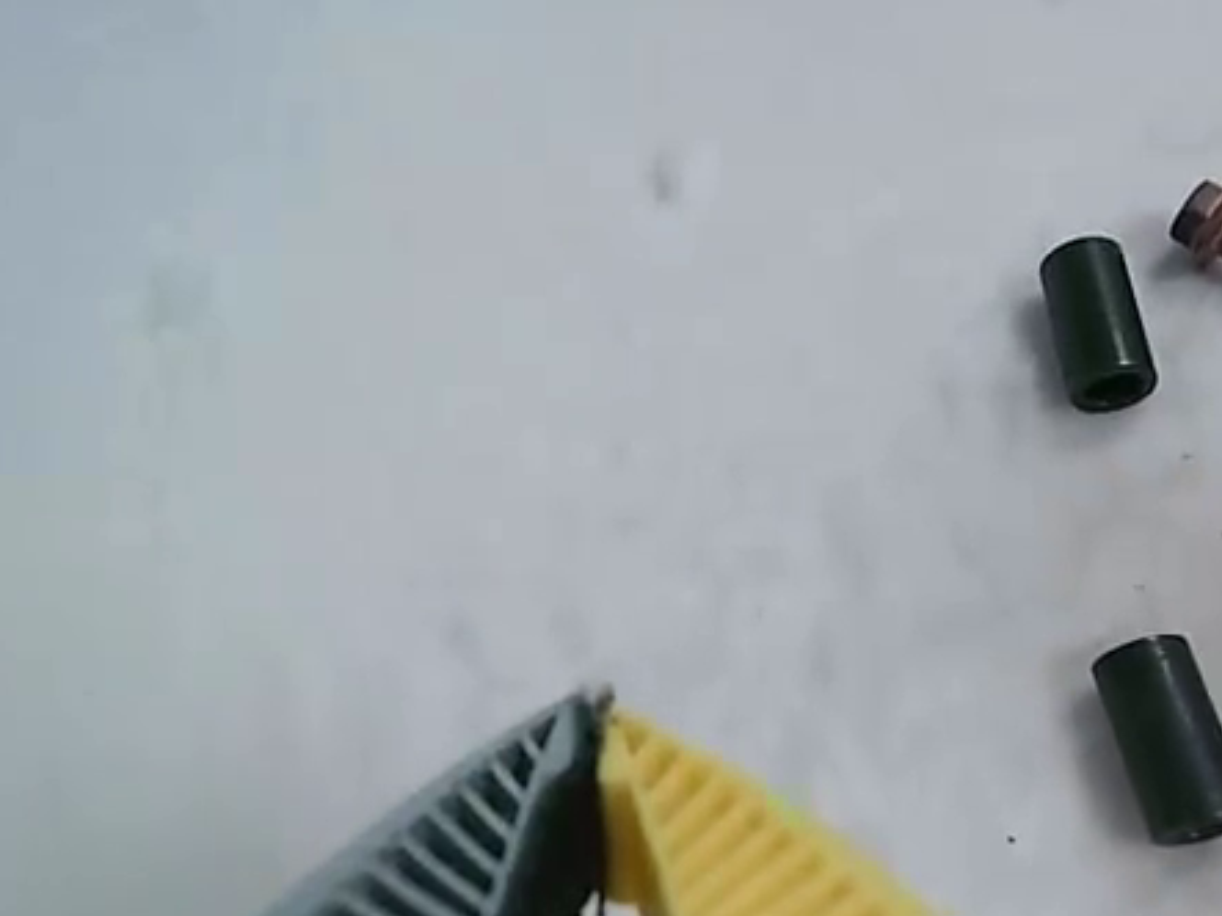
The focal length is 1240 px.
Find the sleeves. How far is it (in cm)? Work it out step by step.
Location: (1099, 324)
Opposite edges: (1072, 242), (1118, 409)
Span in pixels = √((1118 − 1072)² + (409 − 242)²) = 173 px
True span ≈ 3.8 cm
Depth = focal length × true span / span in pixels = 1240 × 3.8 / 173 = 27.2 cm
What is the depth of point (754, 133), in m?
0.340
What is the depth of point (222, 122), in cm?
39.8
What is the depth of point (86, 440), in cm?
33.6
